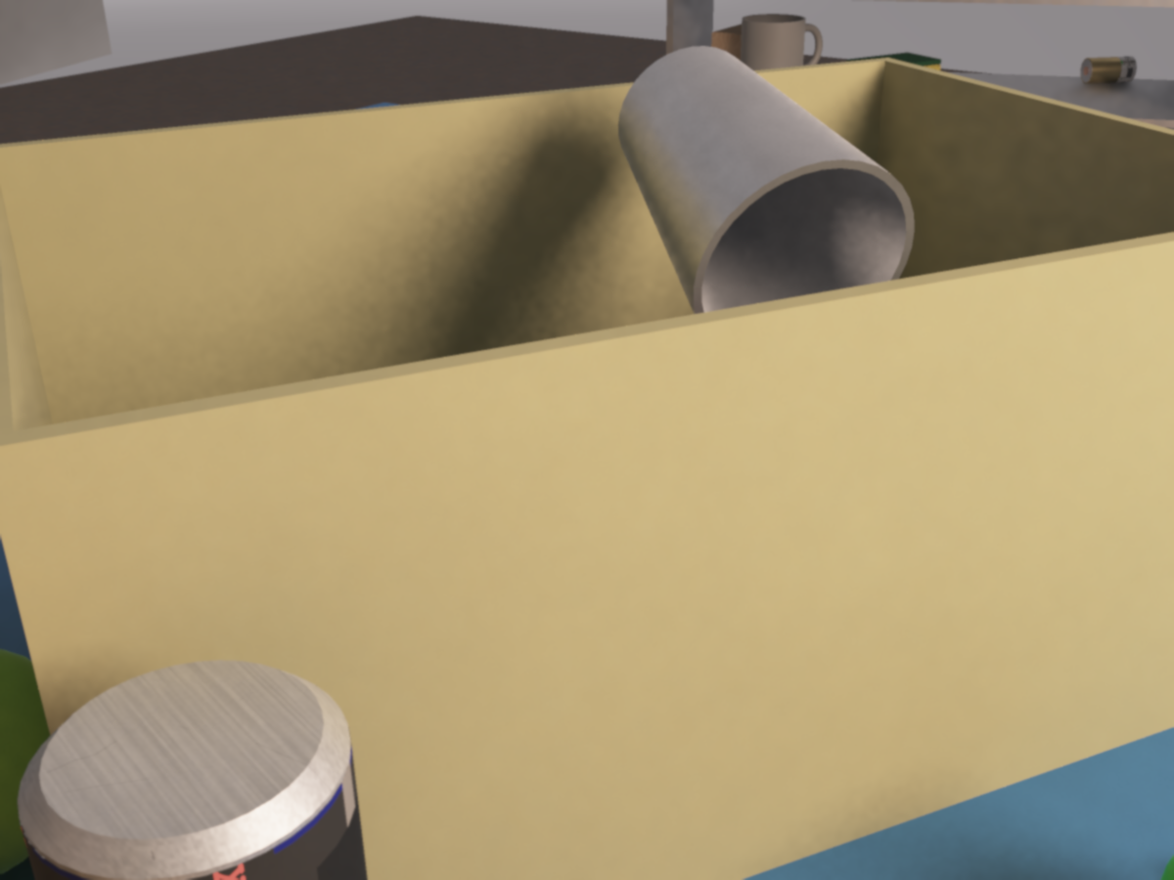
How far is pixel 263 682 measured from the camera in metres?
0.225

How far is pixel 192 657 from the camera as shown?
0.262 metres

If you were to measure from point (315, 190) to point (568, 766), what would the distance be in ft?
0.878

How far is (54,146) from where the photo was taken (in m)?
0.447

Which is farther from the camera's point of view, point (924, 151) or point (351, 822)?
point (924, 151)

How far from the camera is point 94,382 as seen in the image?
19.13 inches

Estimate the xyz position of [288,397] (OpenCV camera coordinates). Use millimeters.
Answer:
(-58, -8, 247)

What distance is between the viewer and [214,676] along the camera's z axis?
0.226 metres

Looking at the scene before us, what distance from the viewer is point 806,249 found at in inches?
18.22

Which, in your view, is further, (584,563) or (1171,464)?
(1171,464)

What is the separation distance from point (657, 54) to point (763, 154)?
16.405 feet

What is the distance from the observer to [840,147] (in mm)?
402

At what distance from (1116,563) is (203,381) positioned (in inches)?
13.28

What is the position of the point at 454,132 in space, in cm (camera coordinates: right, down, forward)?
(-5.2, -12.1, 50.3)

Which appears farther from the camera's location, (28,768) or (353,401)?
(353,401)

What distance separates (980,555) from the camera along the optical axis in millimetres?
346

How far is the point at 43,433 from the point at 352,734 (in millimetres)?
97

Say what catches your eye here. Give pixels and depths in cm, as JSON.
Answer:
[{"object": "cup", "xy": [736, 154], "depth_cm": 40.5}]
